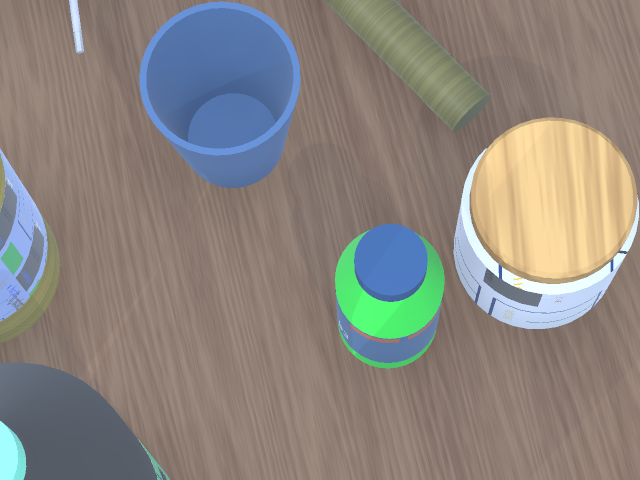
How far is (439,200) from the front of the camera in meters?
0.96

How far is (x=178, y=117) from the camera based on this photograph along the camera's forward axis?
3.083ft

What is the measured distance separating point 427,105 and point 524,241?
13.4cm

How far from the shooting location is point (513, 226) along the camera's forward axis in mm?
845

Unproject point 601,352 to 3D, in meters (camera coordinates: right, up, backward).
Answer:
(0.131, -0.052, -0.937)

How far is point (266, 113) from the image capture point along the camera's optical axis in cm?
96.3

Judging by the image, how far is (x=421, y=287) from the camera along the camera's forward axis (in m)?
0.84

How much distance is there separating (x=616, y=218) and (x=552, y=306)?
58 mm

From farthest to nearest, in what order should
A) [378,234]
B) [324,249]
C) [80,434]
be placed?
[324,249] → [378,234] → [80,434]

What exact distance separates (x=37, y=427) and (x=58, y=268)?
0.30 meters

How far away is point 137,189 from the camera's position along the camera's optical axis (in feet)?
3.15

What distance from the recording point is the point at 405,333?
0.86m

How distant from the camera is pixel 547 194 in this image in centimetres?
84.8

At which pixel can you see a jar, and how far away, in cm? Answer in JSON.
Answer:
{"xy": [545, 222], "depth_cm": 84.5}

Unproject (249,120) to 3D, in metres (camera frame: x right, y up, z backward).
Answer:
(-0.034, 0.057, -0.963)

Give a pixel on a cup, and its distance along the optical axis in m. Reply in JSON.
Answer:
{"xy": [222, 90], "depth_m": 0.962}

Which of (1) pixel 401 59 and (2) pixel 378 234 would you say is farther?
(1) pixel 401 59

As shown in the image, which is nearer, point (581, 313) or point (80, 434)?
point (80, 434)

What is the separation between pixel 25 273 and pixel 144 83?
0.10 meters
